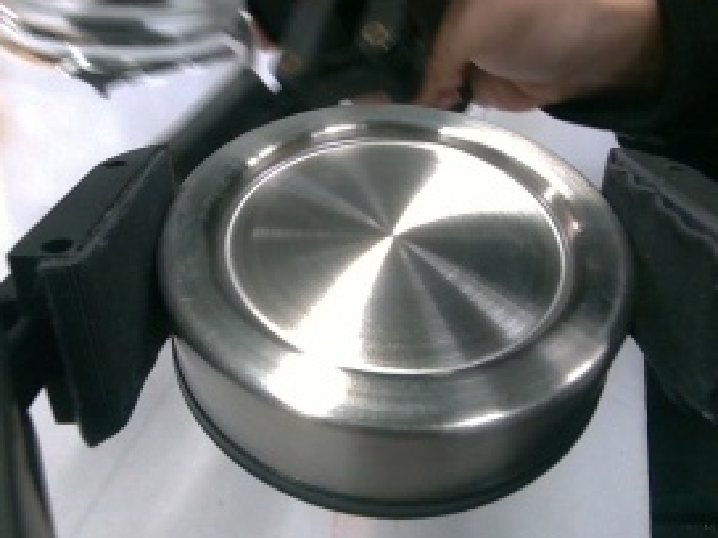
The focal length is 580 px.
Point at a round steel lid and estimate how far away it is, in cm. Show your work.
Pixel: (394, 262)
Edges: (170, 309), (626, 309)
Span in pixels = 626 - 170 = 456 px
Physical span ≈ 6.8 cm
Distance from the camera = focal length · physical span / span in pixels = 580 · 6.8 / 456 = 8.6 cm
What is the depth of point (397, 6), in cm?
14.7
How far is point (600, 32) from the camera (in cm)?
20.2
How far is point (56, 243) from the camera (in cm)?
7.6
